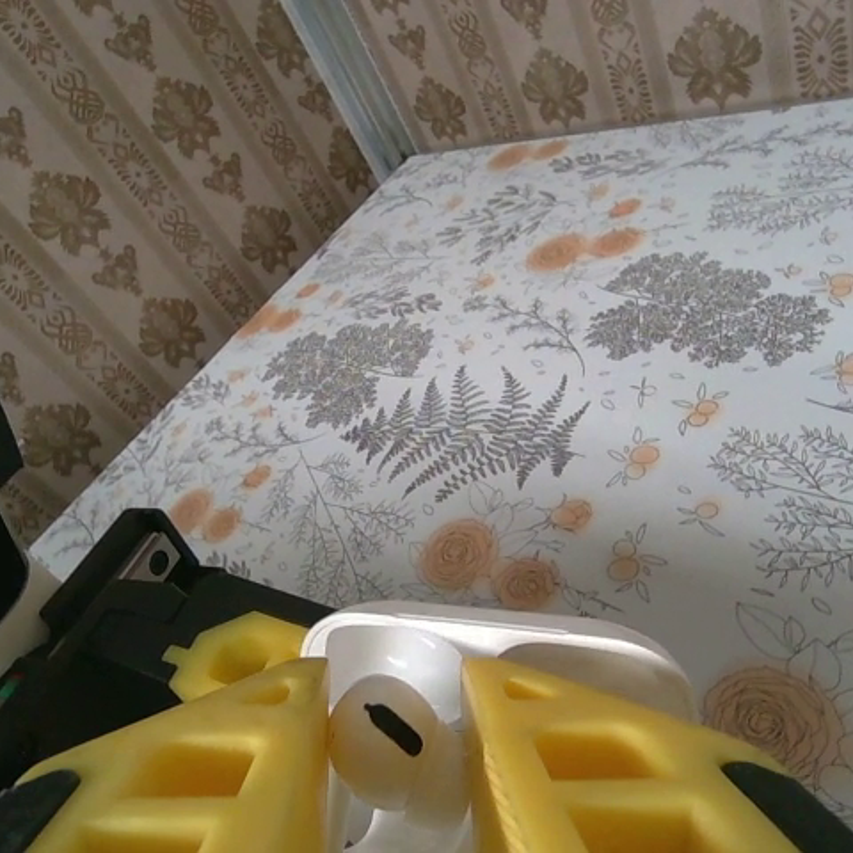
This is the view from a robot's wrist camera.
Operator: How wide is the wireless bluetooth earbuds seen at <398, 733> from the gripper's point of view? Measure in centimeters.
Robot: 1.4 cm
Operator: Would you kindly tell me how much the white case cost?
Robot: I'm sorry, but the price of the case can't be told from the photo.
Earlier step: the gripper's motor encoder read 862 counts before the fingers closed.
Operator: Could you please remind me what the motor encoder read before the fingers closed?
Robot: 862 counts.
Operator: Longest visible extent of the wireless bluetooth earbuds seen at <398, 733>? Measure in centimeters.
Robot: 2.2 cm
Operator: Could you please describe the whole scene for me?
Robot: Two yellow gripper fingers are closed around a white earbud at an open white case. Behind them is a white surface printed with grey plants and orange flowers. The walls beyond it are covered in striped beige and brown wallpaper with ornate motifs.
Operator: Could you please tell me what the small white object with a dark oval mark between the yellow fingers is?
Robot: It is a wireless earbud.
